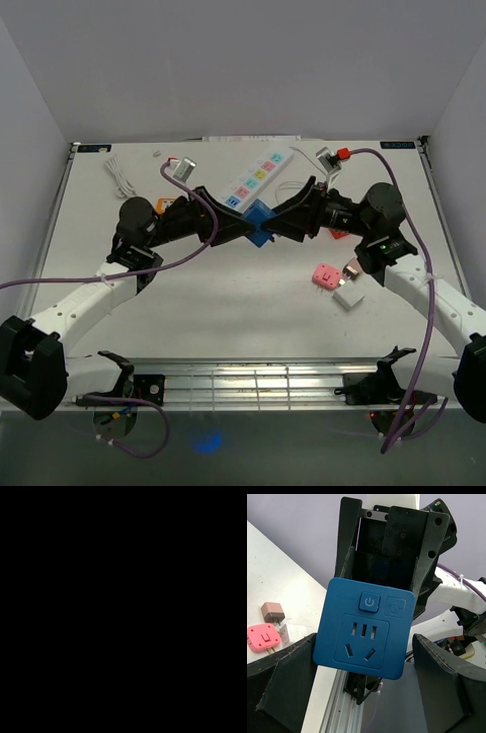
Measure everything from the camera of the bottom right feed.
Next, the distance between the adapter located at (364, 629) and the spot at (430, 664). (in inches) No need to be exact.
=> 2 inches.
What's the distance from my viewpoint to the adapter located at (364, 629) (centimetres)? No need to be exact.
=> 13 centimetres.
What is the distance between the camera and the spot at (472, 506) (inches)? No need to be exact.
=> 23 inches.
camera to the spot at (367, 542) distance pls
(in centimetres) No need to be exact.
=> 23 centimetres.
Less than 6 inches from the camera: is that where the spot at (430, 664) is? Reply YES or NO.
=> YES.
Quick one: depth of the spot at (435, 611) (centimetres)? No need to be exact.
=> 80 centimetres.
